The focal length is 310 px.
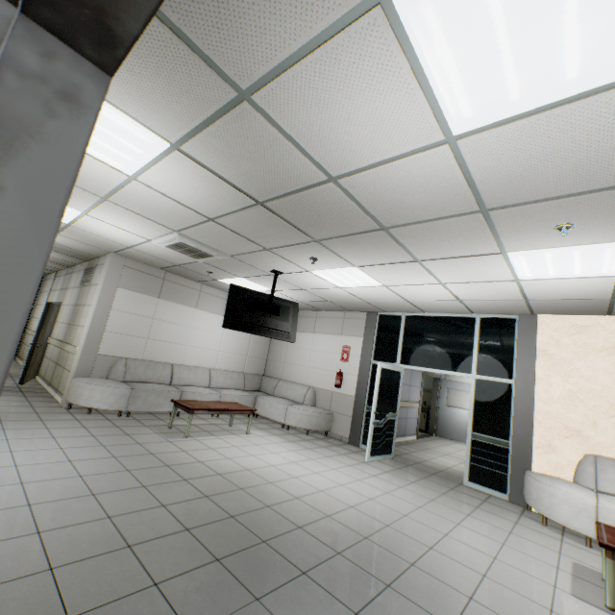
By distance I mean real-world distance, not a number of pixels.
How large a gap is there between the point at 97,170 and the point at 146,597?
3831 millimetres

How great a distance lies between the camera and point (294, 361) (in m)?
9.29

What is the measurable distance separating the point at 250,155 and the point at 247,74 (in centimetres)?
77

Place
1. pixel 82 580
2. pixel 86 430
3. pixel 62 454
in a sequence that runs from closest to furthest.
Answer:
1. pixel 82 580
2. pixel 62 454
3. pixel 86 430

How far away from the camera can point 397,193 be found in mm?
2791

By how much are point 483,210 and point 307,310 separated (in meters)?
6.90

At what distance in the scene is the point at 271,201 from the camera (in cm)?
334

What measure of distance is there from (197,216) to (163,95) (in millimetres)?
1980

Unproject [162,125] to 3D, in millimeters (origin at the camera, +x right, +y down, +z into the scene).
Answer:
(-1155, -1454, 2455)

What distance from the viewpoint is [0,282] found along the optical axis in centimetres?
47

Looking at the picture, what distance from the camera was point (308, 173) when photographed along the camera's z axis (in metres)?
2.73

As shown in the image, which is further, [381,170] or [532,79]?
[381,170]

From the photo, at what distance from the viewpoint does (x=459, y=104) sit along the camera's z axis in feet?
5.98

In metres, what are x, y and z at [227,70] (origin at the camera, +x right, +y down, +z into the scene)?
(-0.49, -1.44, 1.88)

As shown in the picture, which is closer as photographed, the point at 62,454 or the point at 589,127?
the point at 589,127

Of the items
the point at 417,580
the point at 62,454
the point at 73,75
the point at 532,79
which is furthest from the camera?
the point at 62,454

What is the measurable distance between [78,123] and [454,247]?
12.4 ft

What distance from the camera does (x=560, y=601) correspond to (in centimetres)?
275

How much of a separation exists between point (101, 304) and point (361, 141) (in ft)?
21.5

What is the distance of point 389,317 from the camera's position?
7664mm

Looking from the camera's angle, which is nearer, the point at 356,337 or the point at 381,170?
the point at 381,170

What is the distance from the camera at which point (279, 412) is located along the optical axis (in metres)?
7.93

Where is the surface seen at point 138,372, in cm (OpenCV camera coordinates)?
(-379, 146, 691)
